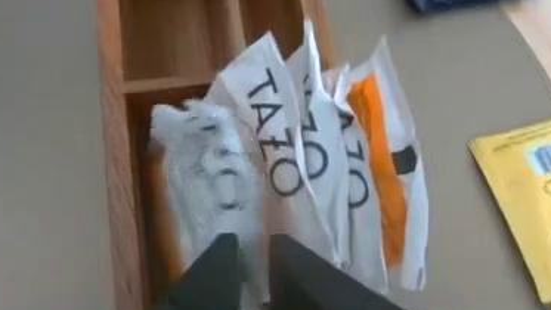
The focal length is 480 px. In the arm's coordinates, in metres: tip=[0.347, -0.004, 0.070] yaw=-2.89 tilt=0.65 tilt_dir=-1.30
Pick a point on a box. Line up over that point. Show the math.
Box: at (115, 126)
Spot straight below the gripper: (242, 279)
Error right in the picture ≈ -0.041 m
Error up in the picture ≈ 0.045 m
Picture right, in the arm's axes = (cos(yaw), sin(yaw)) = (cos(-2.89), sin(-2.89)) = (-0.969, -0.249)
Picture up, in the arm's axes = (-sin(yaw), cos(yaw)) = (0.249, -0.969)
Move = error right · picture right + error up · picture up = -0.041 · (-0.969, -0.249) + 0.045 · (0.249, -0.969) = (0.051, -0.033) m
Target = tip + move = (0.347, -0.004) + (0.051, -0.033) = (0.398, -0.037) m
Length of the move = √(0.051² + (-0.033)²) = 0.061 m
Already lined up (within 0.02 m)? 0.061 ≥ 0.02, so no
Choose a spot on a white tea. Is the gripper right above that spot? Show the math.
White tea: at (297, 155)
Spot straight below the gripper: (242, 279)
Error right in the picture ≈ 0.011 m
Error up in the picture ≈ 0.025 m
Picture right, in the arm's axes = (cos(yaw), sin(yaw)) = (cos(-2.89), sin(-2.89)) = (-0.969, -0.249)
Picture up, in the arm's axes = (-sin(yaw), cos(yaw)) = (0.249, -0.969)
Move = error right · picture right + error up · picture up = 0.011 · (-0.969, -0.249) + 0.025 · (0.249, -0.969) = (-0.004, -0.027) m
Target = tip + move = (0.347, -0.004) + (-0.004, -0.027) = (0.343, -0.031) m
Length of the move = √((-0.004)² + (-0.027)²) = 0.027 m
Lined up (within 0.02 m)? 0.027 ≥ 0.02, so no
